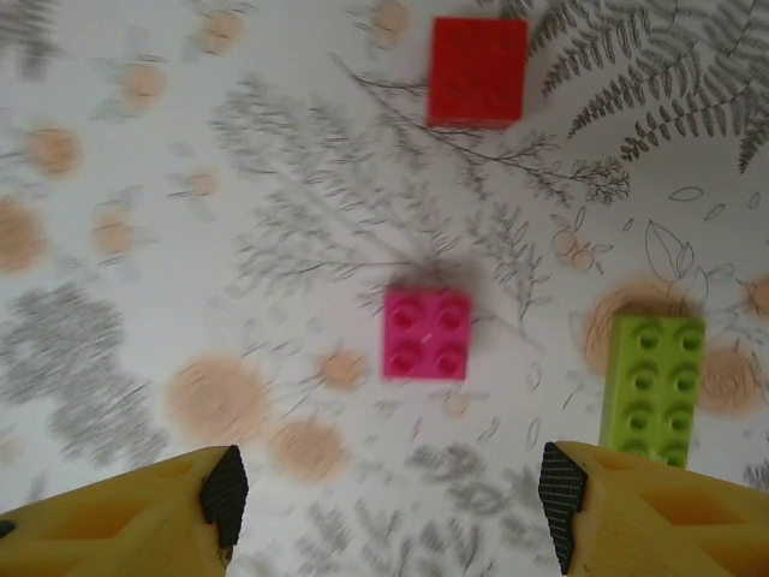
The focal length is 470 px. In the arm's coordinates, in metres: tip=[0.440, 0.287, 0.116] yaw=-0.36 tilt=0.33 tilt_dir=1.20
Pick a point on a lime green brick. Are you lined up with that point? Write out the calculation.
Lime green brick: pixel (651, 385)
Spot straight below the gripper: (390, 365)
Error right in the image ~ 0.101 m
Error up in the image ~ -0.012 m
Image right, in the arm's axes = (cos(yaw), sin(yaw)) = (cos(-0.36), sin(-0.36)) = (0.936, -0.352)
Image up, in the arm's axes = (-sin(yaw), cos(yaw)) = (0.352, 0.936)
Move = error right * image right + error up * image up = 0.101 * (0.936, -0.352) + (-0.012) * (0.352, 0.936) = (0.090, -0.047) m
Target = tip + move = (0.440, 0.287) + (0.090, -0.047) = (0.530, 0.240) m
Distance to move = sqrt(0.090**2 + (-0.047)**2) = 0.102 m
Lined up (within 0.02 m)? 0.102 >= 0.02, so no
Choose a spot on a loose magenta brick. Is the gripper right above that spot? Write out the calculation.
Loose magenta brick: pixel (427, 333)
Spot straight below the gripper: (390, 365)
Error right in the image ~ 0.013 m
Error up in the image ~ 0.011 m
Image right, in the arm's axes = (cos(yaw), sin(yaw)) = (cos(-0.36), sin(-0.36)) = (0.936, -0.352)
Image up, in the arm's axes = (-sin(yaw), cos(yaw)) = (0.352, 0.936)
Move = error right * image right + error up * image up = 0.013 * (0.936, -0.352) + 0.011 * (0.352, 0.936) = (0.016, 0.006) m
Target = tip + move = (0.440, 0.287) + (0.016, 0.006) = (0.456, 0.293) m
Distance to move = sqrt(0.016**2 + 0.006**2) = 0.017 m
Lined up (within 0.02 m)? 0.017 < 0.02, so yes
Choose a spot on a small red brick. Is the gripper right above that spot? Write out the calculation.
Small red brick: pixel (477, 71)
Spot straight below the gripper: (390, 365)
Error right in the image ~ 0.030 m
Error up in the image ~ 0.099 m
Image right, in the arm's axes = (cos(yaw), sin(yaw)) = (cos(-0.36), sin(-0.36)) = (0.936, -0.352)
Image up, in the arm's axes = (-sin(yaw), cos(yaw)) = (0.352, 0.936)
Move = error right * image right + error up * image up = 0.030 * (0.936, -0.352) + 0.099 * (0.352, 0.936) = (0.063, 0.082) m
Target = tip + move = (0.440, 0.287) + (0.063, 0.082) = (0.503, 0.369) m
Distance to move = sqrt(0.063**2 + 0.082**2) = 0.103 m
Lined up (within 0.02 m)? 0.103 >= 0.02, so no
